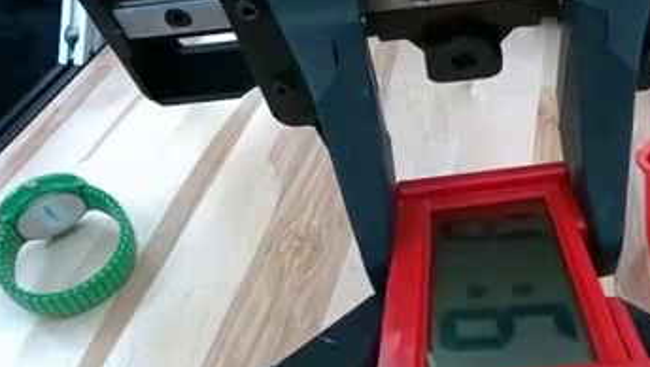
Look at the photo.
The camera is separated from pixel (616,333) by 76 millimetres.
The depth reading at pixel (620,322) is 78 millimetres.
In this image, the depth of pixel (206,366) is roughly 277 millimetres.
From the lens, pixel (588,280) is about 84 millimetres away.
